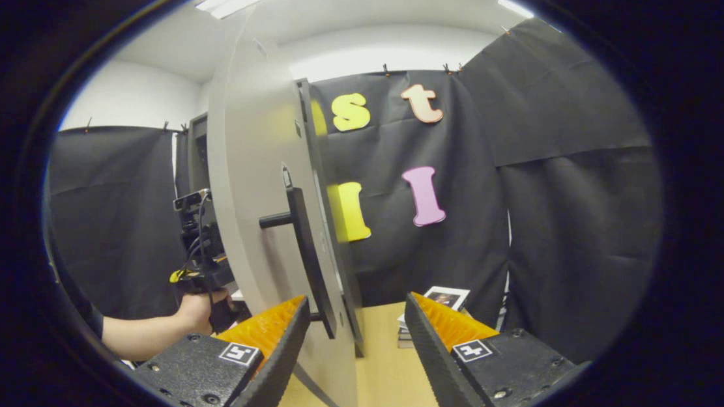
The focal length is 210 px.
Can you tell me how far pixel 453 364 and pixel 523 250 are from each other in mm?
1058

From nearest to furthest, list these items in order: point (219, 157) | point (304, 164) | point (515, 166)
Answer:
point (219, 157) → point (304, 164) → point (515, 166)

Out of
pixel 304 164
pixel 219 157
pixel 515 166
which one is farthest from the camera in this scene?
pixel 515 166

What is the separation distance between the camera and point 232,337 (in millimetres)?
69

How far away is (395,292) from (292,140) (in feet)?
2.732

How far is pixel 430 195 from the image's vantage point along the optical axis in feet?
2.913

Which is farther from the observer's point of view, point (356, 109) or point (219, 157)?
point (356, 109)

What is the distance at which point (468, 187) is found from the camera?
879 mm

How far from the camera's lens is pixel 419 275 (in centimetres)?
86.3

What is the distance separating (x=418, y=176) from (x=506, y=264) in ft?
2.275

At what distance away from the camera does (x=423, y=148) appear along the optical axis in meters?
0.912

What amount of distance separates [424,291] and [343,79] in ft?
4.265

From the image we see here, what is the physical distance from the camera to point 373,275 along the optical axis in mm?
868

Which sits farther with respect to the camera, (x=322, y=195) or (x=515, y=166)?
(x=515, y=166)

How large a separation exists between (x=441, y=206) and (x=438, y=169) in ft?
0.609

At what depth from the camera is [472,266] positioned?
0.858 meters

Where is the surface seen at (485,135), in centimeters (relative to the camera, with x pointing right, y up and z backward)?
(63.2, 40.2, -88.1)

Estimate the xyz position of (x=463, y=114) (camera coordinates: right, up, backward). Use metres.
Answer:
(0.521, 0.525, -0.889)

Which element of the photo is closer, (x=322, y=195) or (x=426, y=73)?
(x=322, y=195)

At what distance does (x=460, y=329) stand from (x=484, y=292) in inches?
41.56

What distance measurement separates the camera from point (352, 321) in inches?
17.84

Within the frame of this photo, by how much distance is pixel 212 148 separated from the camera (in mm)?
115

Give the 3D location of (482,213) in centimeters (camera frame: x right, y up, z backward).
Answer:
(56.9, -4.2, -86.8)
